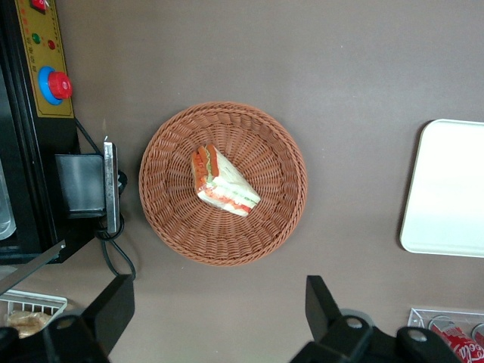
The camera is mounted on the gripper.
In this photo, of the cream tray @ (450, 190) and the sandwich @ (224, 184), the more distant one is the cream tray.
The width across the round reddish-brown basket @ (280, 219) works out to 29.4 centimeters.
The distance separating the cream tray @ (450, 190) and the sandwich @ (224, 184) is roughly 45.3 centimeters.
